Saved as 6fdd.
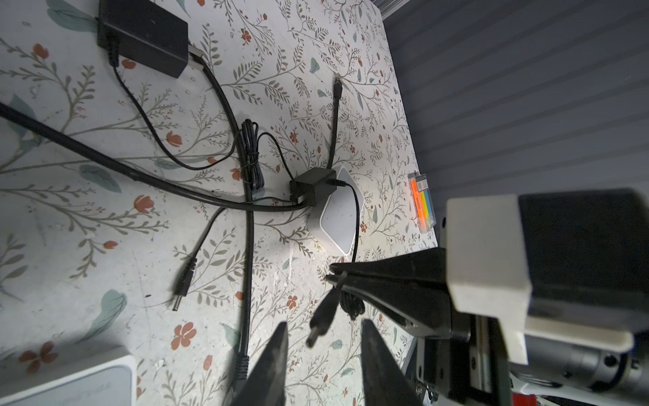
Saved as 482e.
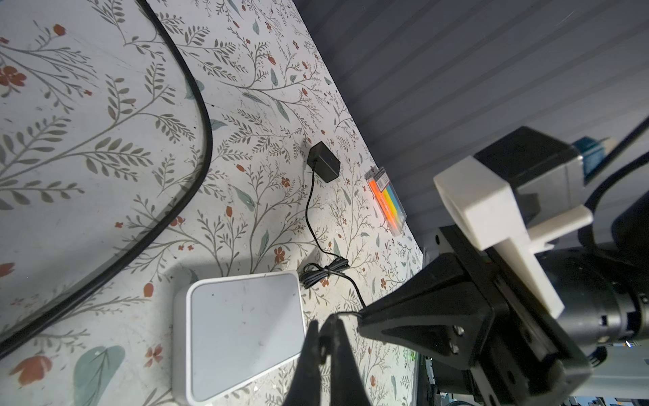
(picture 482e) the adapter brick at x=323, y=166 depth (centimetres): 34.2
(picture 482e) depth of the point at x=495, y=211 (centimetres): 9.7
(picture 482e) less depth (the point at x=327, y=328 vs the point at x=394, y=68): point at x=327, y=328
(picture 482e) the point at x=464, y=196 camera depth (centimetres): 10.1
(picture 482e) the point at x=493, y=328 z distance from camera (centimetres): 13.5
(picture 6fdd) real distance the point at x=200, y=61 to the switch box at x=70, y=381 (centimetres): 22.3
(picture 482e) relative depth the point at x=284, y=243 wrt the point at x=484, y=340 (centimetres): 11.8
